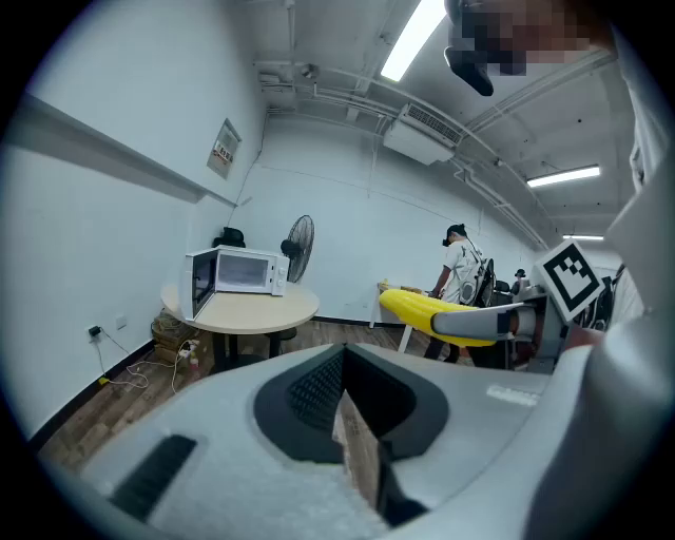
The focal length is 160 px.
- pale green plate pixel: Not in view
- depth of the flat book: No flat book in this image
- camera depth of the microwave: 0.91 m
